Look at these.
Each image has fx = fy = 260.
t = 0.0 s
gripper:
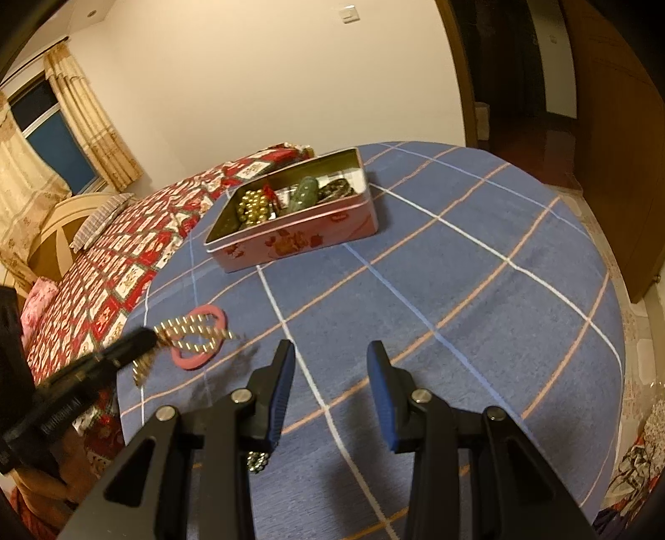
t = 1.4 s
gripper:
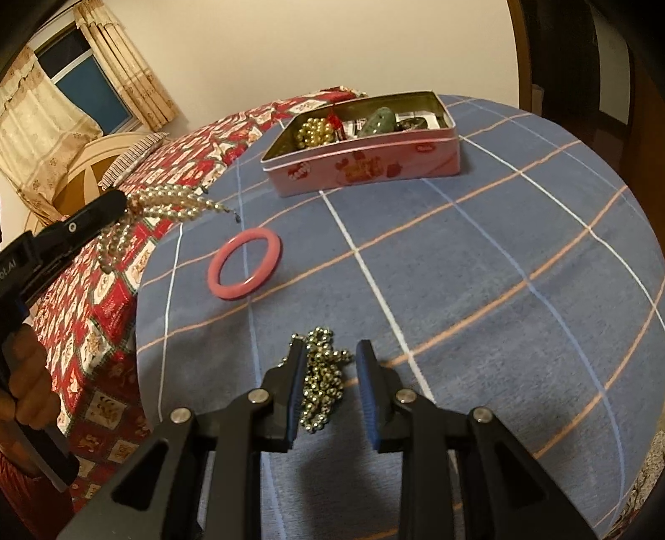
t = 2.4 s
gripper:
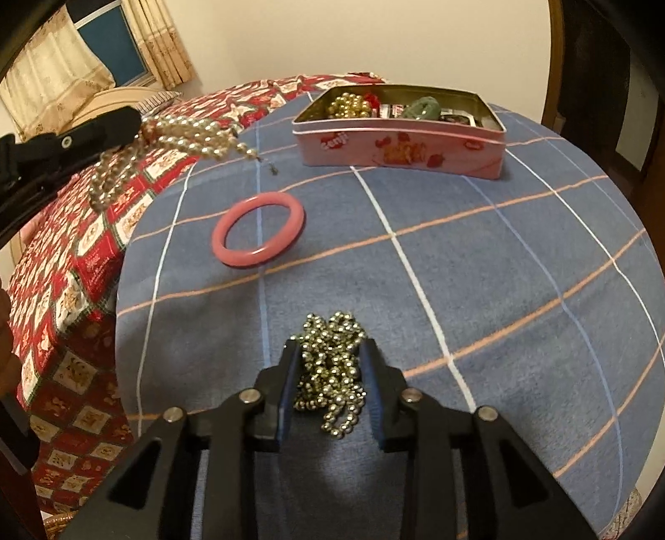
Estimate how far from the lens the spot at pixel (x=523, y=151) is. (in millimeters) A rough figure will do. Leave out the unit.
216
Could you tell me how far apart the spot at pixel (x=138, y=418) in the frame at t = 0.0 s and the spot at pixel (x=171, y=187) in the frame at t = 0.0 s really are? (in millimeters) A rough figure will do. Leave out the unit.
1080
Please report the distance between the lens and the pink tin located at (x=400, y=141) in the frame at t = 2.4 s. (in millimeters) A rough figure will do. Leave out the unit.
196
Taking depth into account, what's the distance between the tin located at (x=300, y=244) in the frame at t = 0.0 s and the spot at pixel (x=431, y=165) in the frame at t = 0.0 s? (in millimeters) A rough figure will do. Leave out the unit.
212
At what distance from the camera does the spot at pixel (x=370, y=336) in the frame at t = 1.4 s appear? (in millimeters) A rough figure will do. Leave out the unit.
148
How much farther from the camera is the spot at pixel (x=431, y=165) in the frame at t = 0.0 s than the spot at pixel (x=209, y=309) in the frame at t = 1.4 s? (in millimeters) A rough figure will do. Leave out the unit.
113
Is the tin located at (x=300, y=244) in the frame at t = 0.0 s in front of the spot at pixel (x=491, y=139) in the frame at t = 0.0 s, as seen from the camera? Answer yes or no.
Yes
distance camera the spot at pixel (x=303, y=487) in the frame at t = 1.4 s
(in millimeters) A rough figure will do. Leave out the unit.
96
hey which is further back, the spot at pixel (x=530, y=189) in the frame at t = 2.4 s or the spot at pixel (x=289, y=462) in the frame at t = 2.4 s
spot at pixel (x=530, y=189) in the frame at t = 2.4 s
